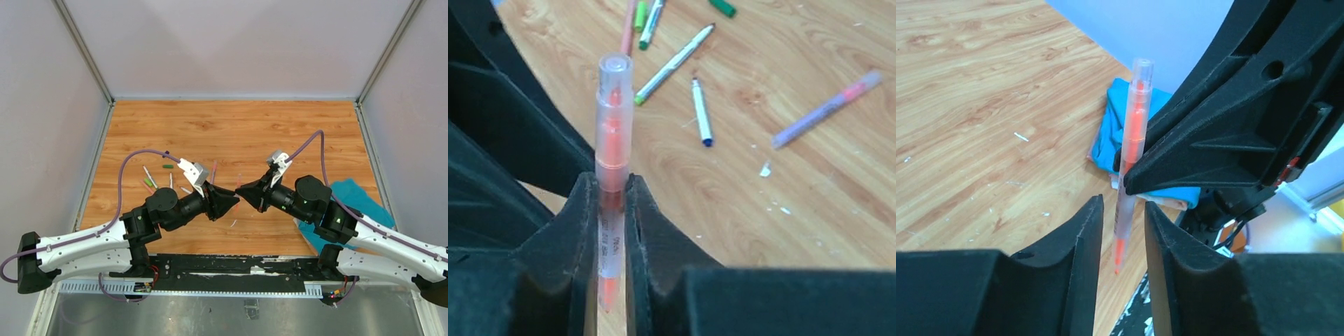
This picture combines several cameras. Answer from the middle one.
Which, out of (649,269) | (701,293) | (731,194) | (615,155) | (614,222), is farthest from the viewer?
(731,194)

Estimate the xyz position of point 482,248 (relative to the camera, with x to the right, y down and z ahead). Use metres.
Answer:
(-0.068, 0.029, 0.161)

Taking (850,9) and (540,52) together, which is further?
(540,52)

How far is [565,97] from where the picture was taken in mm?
539

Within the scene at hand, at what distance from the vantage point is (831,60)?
474mm

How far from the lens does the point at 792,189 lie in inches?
16.70

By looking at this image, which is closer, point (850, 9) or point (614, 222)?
point (614, 222)

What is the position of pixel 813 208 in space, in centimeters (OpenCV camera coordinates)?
(12.0, 3.4, 41.3)

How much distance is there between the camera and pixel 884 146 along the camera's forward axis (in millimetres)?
423

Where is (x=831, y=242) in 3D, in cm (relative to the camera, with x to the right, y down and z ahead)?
(12.9, 6.0, 39.7)

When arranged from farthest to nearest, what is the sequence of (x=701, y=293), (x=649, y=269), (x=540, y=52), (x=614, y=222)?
(x=540, y=52) → (x=614, y=222) → (x=649, y=269) → (x=701, y=293)

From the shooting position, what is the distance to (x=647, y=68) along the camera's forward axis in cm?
52.8

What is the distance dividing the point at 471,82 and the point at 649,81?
35.4 centimetres

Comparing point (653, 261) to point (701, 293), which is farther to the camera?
point (653, 261)

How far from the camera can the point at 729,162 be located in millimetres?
450

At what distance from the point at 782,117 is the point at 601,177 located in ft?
1.171

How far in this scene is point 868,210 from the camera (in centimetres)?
40.2

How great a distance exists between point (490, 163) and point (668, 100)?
0.370 meters

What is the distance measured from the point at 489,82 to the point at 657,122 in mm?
337

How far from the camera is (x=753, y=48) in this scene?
50.4 centimetres

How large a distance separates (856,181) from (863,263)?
7.0cm

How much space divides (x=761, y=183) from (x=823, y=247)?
0.075 meters

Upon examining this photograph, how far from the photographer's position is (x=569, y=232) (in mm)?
96
